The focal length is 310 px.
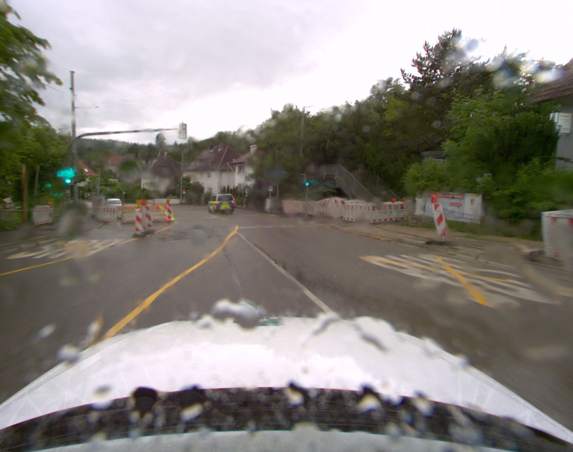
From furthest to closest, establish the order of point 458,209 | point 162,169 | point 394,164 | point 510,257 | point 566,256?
point 162,169
point 394,164
point 458,209
point 510,257
point 566,256

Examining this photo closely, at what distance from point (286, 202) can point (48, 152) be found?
1831cm

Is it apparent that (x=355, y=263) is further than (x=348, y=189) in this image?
No

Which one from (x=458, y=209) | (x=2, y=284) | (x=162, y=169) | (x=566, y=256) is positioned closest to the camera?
(x=2, y=284)

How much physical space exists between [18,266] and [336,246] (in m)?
8.79

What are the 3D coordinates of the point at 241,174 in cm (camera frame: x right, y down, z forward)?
(-703, -788, 4587)

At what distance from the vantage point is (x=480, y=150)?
13487 millimetres

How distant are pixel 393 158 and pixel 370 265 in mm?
20143

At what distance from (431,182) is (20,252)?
16.2 meters

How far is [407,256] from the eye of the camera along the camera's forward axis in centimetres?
883

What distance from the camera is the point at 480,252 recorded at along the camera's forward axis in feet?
28.1

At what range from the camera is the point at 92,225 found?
17173mm

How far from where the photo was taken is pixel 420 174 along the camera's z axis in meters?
15.2

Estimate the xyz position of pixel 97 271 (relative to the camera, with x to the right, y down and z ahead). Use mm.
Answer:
(-4061, 973, 6295)

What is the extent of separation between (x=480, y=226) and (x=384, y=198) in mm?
10947

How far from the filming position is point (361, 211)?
1779cm

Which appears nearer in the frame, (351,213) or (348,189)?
(351,213)

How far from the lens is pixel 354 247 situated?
1025cm

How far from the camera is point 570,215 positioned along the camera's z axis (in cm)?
680

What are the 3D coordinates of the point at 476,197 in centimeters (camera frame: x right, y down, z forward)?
(752, -117, 1316)

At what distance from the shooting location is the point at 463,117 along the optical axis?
13984 millimetres

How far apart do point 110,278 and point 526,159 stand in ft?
45.5
